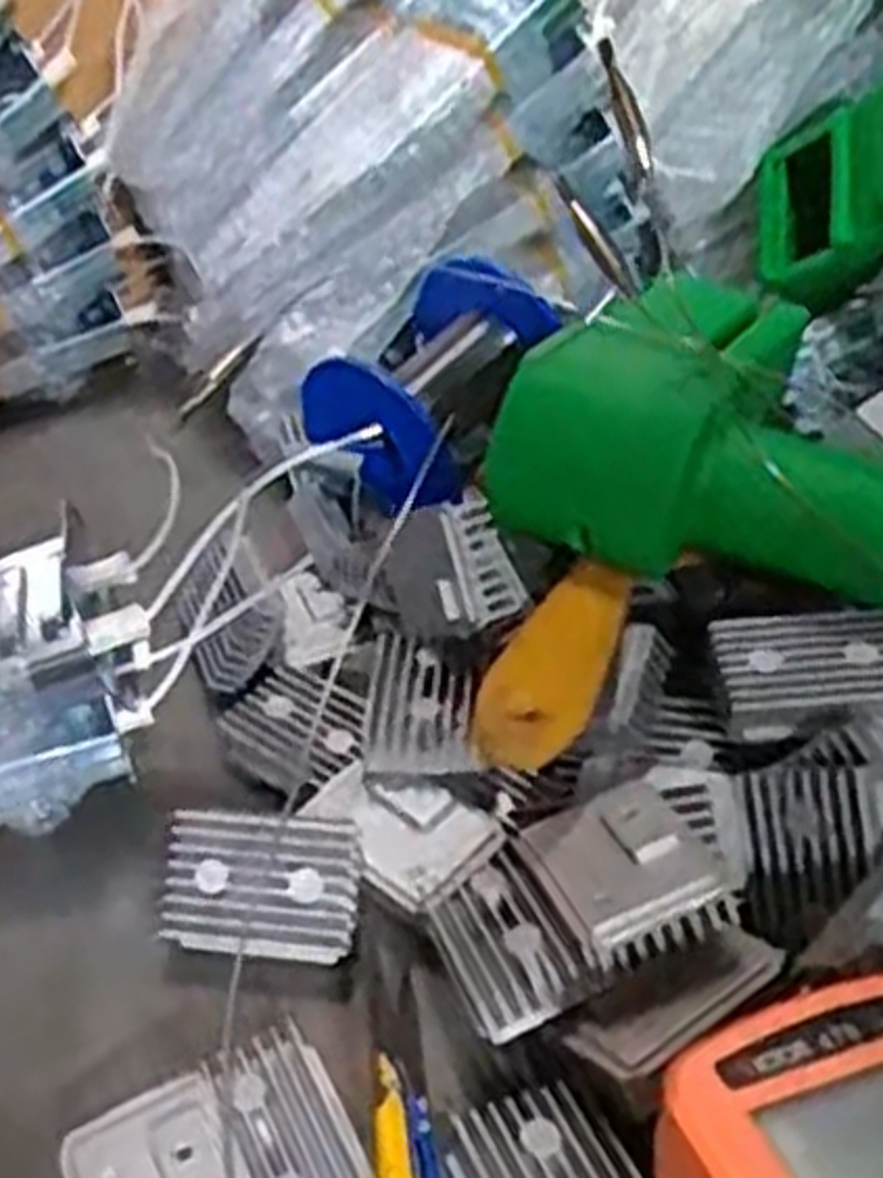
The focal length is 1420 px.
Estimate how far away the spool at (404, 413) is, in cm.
47.2
